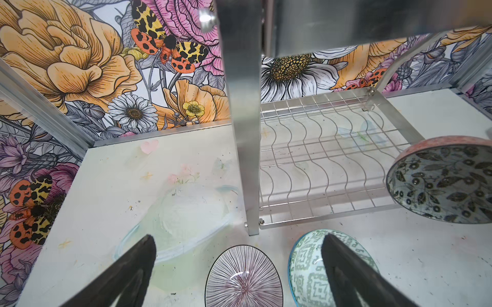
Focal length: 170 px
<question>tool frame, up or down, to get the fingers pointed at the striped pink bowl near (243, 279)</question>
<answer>Down.</answer>
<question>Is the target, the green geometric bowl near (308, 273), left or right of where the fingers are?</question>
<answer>Right.</answer>
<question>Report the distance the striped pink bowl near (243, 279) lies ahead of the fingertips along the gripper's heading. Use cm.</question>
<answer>10.8cm.</answer>
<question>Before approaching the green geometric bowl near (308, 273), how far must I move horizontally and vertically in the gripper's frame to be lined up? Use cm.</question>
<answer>Right 11.7cm; down 21.5cm.</answer>
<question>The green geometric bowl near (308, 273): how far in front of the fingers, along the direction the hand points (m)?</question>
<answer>0.105m.</answer>
